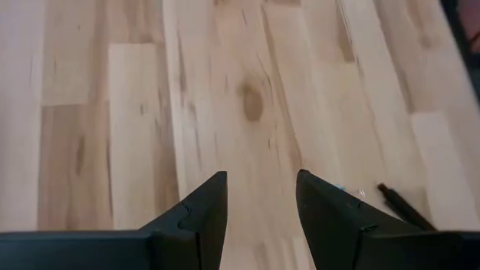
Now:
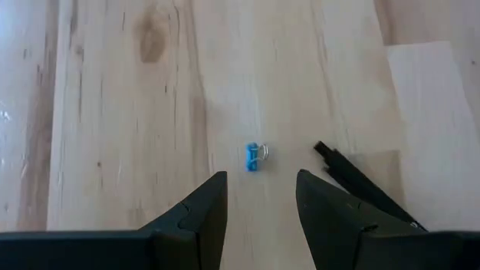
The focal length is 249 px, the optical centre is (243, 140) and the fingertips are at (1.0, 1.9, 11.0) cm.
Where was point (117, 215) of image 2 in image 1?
[245, 251]
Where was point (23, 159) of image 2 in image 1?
[153, 207]
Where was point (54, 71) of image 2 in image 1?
[171, 125]
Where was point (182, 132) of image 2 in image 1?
[286, 180]
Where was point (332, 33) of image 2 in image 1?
[376, 103]
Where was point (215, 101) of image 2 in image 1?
[308, 156]
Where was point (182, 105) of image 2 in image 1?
[283, 158]
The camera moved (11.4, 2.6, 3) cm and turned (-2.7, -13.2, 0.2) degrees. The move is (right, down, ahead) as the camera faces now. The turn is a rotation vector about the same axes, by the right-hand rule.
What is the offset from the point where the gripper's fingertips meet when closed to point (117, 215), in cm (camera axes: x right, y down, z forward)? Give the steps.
In image 1: (245, 251)
Lens distortion: small
With the camera's turn undone = (245, 251) rotated by (2.7, 13.2, -0.2) degrees = (303, 240)
Parallax in x = 303 - 117 = 186 px
Pixels from centre = 303 - 243 = 60 px
Depth = (focal length × move right - pixels from centre × move ahead) / parallax = (249 × 11.4 - 60 × 3) / 186 = (2838.6 - 180) / 186 = 2658.6 / 186 = 14.3 cm
Right of the camera = (x - centre x) × depth / focal length = (117 - 243) × 14.3 / 249 = -7.2 cm
Down from the camera = (y - centre y) × depth / focal length = (215 - 140) × 14.3 / 249 = 4.3 cm
From the fingertips = (right, down, depth) - fingertips = (-7.2, 4.3, 14.3) - (1.0, 1.9, 11.0) = (-8.2, 2.4, 3.3) cm
Between the fingers? no
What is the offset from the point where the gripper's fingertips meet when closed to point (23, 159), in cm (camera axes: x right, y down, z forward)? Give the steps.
In image 1: (153, 207)
Lens distortion: small
With the camera's turn undone = (153, 207) rotated by (2.7, 13.2, -0.2) degrees = (215, 192)
Parallax in x = 215 - 23 = 192 px
Pixels from centre = 215 - 243 = -28 px
Depth = (focal length × move right - pixels from centre × move ahead) / parallax = (249 × 11.4 - (-28) × 3) / 192 = (2838.6 - (-84)) / 192 = 2922.6 / 192 = 15.2 cm
Right of the camera ≈ -13.6 cm
Down from the camera ≈ 1.2 cm
From the fingertips = (right, down, depth) - fingertips = (-13.6, 1.2, 15.2) - (1.0, 1.9, 11.0) = (-14.6, -0.7, 4.2) cm
Between the fingers? no
